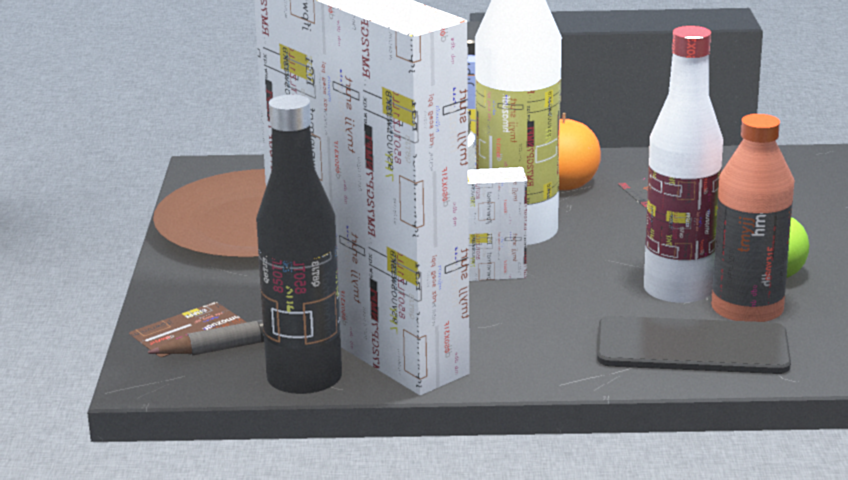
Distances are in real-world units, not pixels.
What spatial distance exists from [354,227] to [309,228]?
0.063 meters

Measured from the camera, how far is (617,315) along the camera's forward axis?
1443mm

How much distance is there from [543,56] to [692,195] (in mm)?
187

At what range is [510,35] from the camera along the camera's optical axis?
148.8cm

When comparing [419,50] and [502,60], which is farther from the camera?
[502,60]

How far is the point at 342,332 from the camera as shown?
1.392 metres

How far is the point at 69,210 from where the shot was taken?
356.9 cm

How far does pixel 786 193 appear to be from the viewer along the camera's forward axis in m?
1.385

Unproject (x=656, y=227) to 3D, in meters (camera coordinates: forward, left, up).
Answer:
(1.444, -0.195, 0.010)

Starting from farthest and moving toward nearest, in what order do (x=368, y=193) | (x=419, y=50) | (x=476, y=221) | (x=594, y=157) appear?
(x=594, y=157)
(x=476, y=221)
(x=368, y=193)
(x=419, y=50)

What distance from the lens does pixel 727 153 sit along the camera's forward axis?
1.752 m

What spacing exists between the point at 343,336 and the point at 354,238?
97 millimetres

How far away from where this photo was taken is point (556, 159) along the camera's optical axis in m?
1.555

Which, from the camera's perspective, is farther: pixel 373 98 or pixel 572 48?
pixel 572 48

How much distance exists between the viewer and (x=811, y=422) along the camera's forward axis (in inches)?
52.26

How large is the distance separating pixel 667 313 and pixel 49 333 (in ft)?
6.127

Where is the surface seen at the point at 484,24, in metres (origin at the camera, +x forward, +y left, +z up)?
(1.507, -0.053, 0.189)
